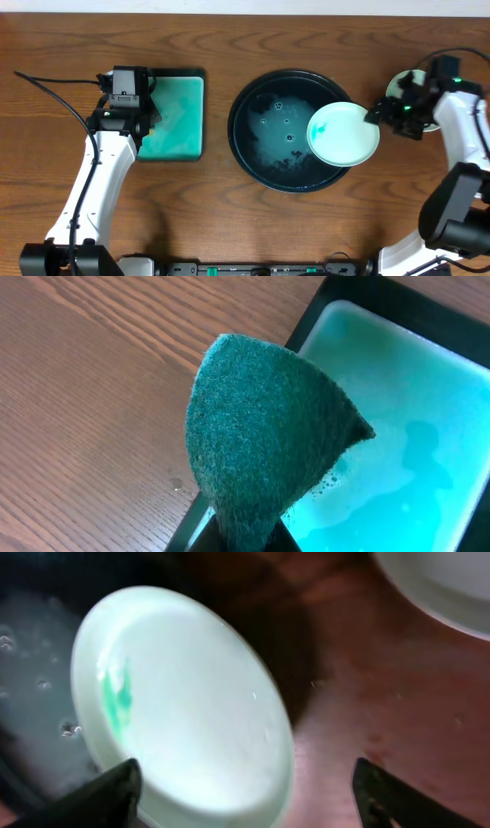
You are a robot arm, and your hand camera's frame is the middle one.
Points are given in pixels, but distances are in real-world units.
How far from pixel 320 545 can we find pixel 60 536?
0.669 feet

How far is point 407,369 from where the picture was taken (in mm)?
245

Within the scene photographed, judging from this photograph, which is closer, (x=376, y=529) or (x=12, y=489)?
(x=376, y=529)

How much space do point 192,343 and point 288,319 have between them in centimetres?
8.4

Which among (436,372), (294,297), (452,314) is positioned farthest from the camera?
(294,297)

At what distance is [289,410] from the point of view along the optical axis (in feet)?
0.250

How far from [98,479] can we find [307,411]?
0.734 ft

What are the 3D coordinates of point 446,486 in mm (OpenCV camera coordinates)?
(152, 55, 228)

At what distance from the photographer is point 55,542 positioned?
24.0cm

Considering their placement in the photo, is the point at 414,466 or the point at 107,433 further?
the point at 107,433

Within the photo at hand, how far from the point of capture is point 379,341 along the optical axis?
0.822 feet

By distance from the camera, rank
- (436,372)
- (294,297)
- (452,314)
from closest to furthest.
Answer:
(452,314), (436,372), (294,297)

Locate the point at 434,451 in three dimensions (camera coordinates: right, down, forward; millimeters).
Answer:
(146, 29, 233)

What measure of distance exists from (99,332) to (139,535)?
0.580ft

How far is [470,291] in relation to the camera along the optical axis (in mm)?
261

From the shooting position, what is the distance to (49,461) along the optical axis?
0.252 metres

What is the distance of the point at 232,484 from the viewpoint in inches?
2.77

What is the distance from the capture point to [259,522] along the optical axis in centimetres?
6.9

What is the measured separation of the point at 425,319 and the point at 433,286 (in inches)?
2.14

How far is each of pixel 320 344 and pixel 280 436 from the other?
19.8 cm

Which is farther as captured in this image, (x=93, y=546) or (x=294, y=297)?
(x=294, y=297)

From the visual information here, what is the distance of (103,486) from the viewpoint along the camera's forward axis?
0.807 feet

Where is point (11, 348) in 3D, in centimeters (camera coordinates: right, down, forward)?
(-20.9, -5.9, 27.3)
